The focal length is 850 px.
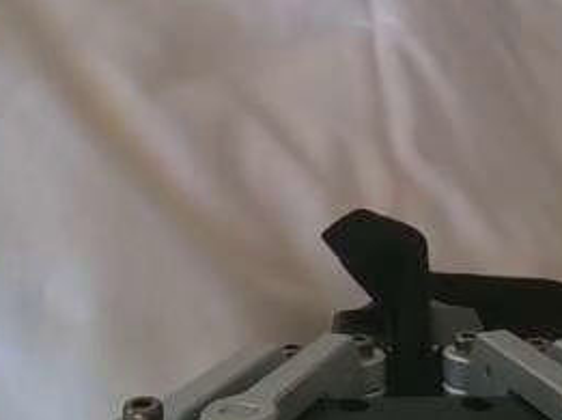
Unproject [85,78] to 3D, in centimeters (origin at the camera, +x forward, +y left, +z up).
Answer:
(23.9, 5.4, 3.7)

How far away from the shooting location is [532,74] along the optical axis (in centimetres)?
39.9

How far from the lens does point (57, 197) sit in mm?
201

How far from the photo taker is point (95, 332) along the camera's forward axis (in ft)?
0.596

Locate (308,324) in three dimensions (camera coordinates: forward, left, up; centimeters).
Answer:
(20.7, -0.7, -2.7)

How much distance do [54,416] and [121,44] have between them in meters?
0.130

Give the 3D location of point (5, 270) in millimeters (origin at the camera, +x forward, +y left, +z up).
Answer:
(183, 57, -12)

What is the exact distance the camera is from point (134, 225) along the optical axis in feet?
0.673

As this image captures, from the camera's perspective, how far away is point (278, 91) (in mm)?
279

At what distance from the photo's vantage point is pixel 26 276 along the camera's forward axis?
0.184 meters

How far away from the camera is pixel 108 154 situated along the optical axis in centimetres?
21.7

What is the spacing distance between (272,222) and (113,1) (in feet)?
0.343

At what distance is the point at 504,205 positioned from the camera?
0.296m

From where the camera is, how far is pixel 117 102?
0.237m

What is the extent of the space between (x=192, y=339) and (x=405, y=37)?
0.635 ft
